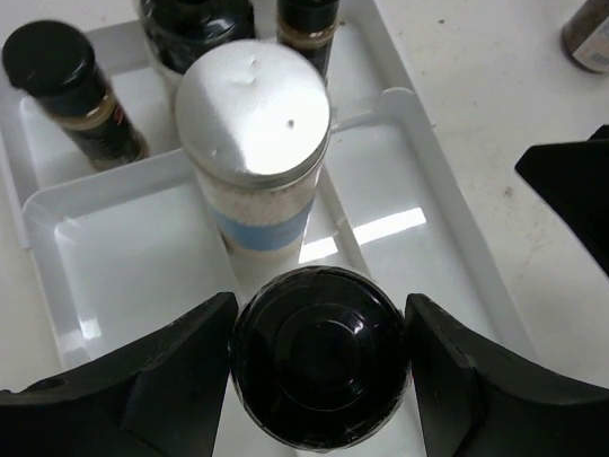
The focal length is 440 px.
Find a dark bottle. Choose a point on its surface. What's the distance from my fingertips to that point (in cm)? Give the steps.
Where the fingertips would meet: at (320, 304), depth ≈ 14.9 cm
Dark bottle: at (47, 56), depth ≈ 20.6 cm
Forward = object depth - fingertip depth = 20.6 - 14.9 = 5.7 cm
Right of the fingertips ≈ -13.1 cm
Down from the fingertips ≈ -11.1 cm
Straight-line distance = sqrt(forward^2 + right^2 + down^2) = sqrt(5.7^2 + (-13.1)^2 + (-11.1)^2) = 18.1 cm
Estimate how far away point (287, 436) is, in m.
0.129
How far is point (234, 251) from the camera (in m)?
0.276
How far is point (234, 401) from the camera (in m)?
0.279
